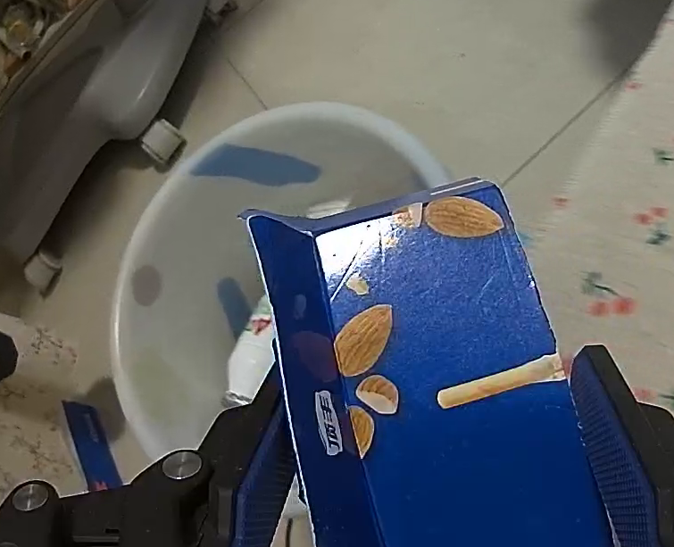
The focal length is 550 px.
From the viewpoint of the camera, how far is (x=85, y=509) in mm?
76

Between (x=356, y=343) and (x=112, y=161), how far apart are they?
900 millimetres

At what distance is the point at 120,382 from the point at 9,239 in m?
0.726

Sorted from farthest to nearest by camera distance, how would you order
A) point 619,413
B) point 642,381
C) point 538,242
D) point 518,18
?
1. point 518,18
2. point 538,242
3. point 642,381
4. point 619,413

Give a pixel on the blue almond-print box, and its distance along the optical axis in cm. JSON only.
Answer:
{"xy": [443, 394], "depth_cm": 10.0}

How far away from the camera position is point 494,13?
0.613 metres

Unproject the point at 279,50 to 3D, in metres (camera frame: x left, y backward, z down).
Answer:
(0.095, -0.777, -0.330)

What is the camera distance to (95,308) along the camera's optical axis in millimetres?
777

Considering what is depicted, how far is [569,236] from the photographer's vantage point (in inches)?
6.71

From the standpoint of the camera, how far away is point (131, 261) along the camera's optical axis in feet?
0.901

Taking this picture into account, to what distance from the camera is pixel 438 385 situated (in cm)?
10.1

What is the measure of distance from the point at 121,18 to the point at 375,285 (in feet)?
3.099

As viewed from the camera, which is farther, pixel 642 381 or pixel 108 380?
pixel 108 380

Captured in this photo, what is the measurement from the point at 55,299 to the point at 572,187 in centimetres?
87.4

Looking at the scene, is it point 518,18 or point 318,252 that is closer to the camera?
point 318,252

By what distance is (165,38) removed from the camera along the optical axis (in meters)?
0.778

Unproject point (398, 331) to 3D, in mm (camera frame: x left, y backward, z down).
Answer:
(-12, -106, 11)

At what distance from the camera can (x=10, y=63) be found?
129.5cm
